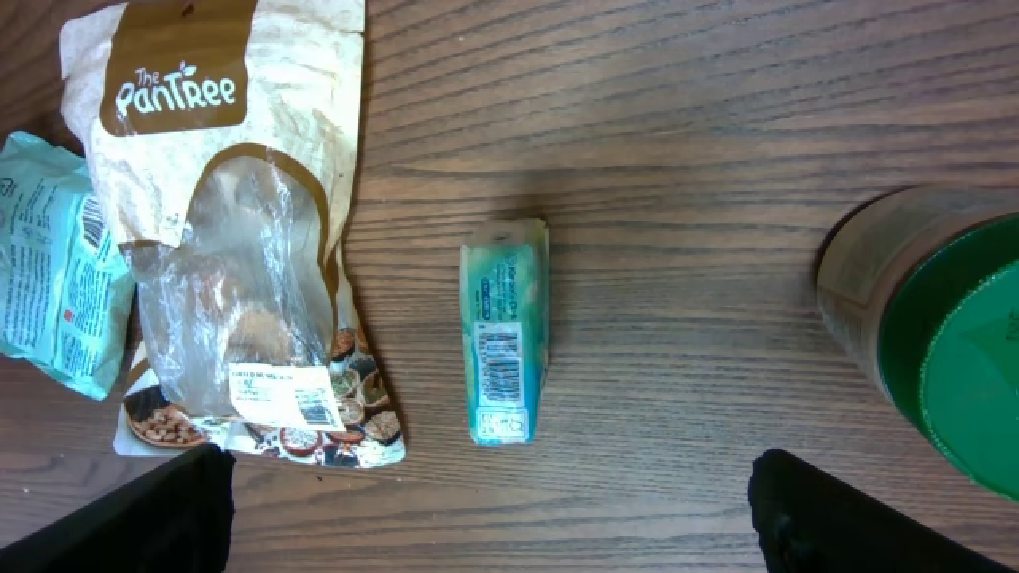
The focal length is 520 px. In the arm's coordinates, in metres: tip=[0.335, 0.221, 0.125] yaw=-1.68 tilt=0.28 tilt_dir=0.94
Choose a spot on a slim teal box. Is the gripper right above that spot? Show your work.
Slim teal box: at (505, 335)
Spot straight below the gripper: (581, 280)
Error right in the image ≈ -0.019 m
Error up in the image ≈ -0.006 m
Image right, in the arm's axes = (cos(yaw), sin(yaw)) = (cos(-1.68), sin(-1.68)) = (-0.109, -0.994)
Image up, in the arm's axes = (-sin(yaw), cos(yaw)) = (0.994, -0.109)
Move = error right × image right + error up × image up = -0.019 × (-0.109, -0.994) + (-0.006) × (0.994, -0.109) = (-0.004, 0.020) m
Goal = tip + move = (0.335, 0.221) + (-0.004, 0.020) = (0.331, 0.241) m
Distance to move = √((-0.004)² + 0.020²) = 0.02040 m
Lined up (within 0.02 m)? 0.02040 ≥ 0.02, so no
